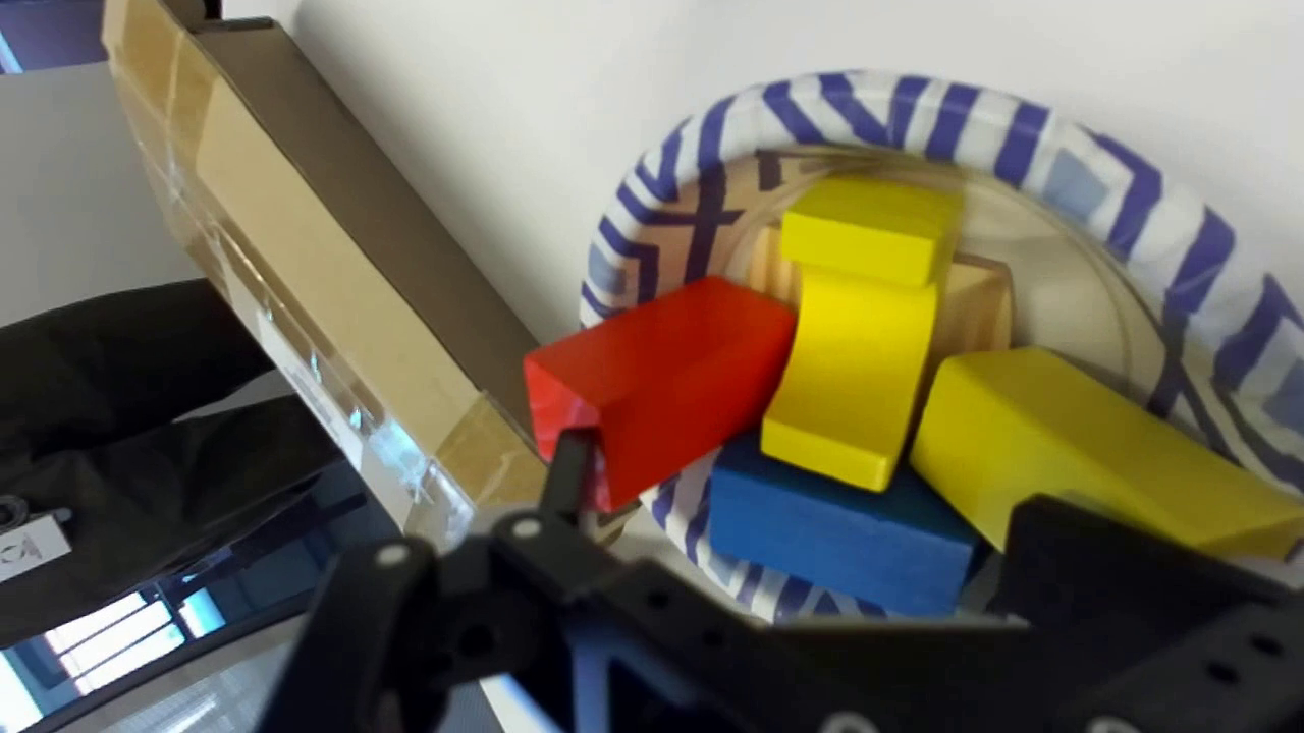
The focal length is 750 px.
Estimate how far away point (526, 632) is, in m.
0.115
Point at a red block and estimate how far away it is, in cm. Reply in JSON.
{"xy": [662, 378], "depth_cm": 16.3}
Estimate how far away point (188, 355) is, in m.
1.055
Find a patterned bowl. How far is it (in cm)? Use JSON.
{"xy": [917, 117], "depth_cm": 12.0}
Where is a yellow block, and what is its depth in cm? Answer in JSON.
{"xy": [1070, 439], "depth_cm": 13.7}
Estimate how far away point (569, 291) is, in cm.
27.1
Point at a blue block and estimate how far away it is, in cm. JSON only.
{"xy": [830, 541], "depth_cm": 17.3}
